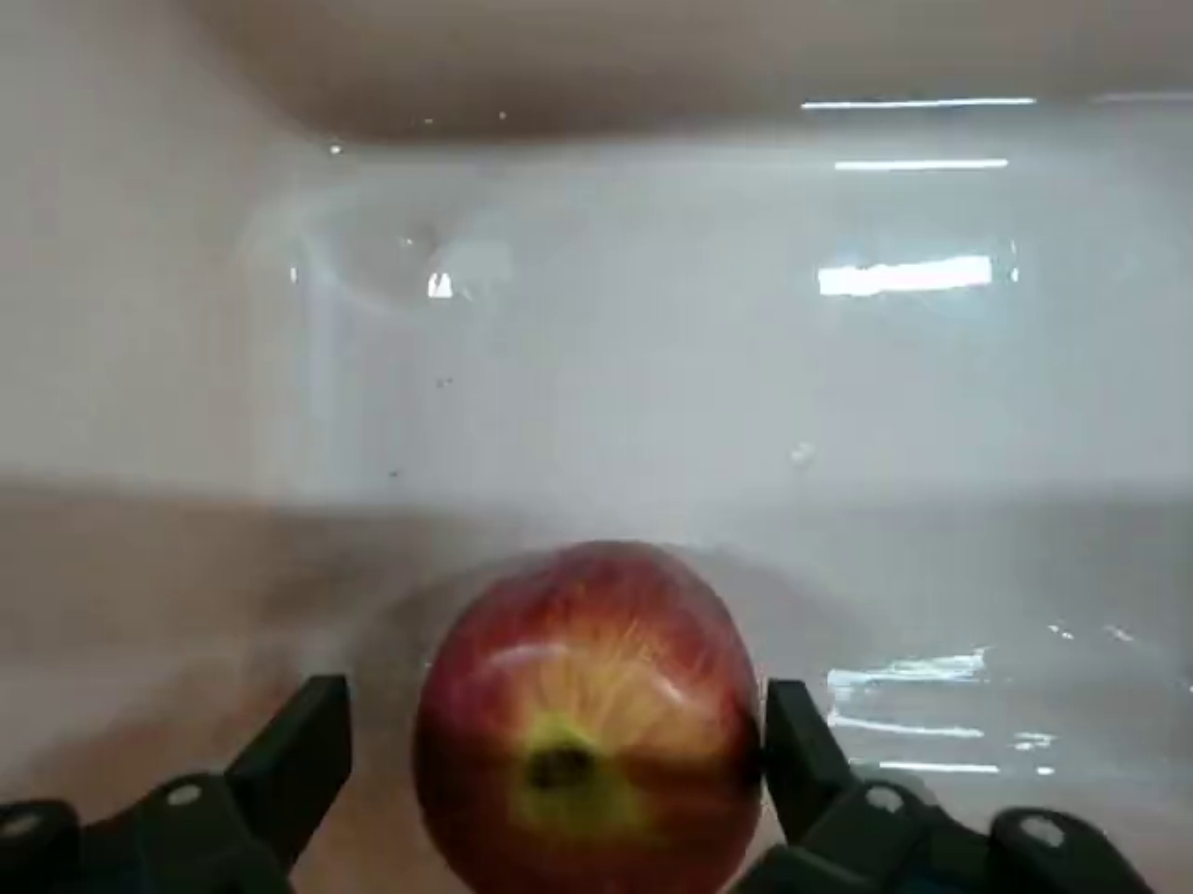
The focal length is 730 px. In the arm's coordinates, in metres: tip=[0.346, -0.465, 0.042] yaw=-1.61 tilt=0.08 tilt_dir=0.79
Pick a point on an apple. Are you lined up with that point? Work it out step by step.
Apple: pixel (588, 717)
Where the gripper would land: (561, 691)
Gap right in the image ≈ 0.008 m
Gap up in the image ≈ 0.005 m, after correcting for the viewing angle (in raw pixels, the point is below the landing spot)
Image right, in the arm's axes = (cos(yaw), sin(yaw)) = (cos(-1.61), sin(-1.61)) = (-0.039, -0.999)
Image up, in the arm's axes = (-sin(yaw), cos(yaw)) = (0.999, -0.039)
Move = gap right × image right + gap up × image up = 0.008 × (-0.039, -0.999) + 0.005 × (0.999, -0.039) = (0.005, -0.008) m
Goal = tip + move = (0.346, -0.465) + (0.005, -0.008) = (0.351, -0.473) m
Distance to move = √(0.005² + (-0.008)²) = 0.009 m
Lined up (within 0.02 m)? 0.009 < 0.02, so yes
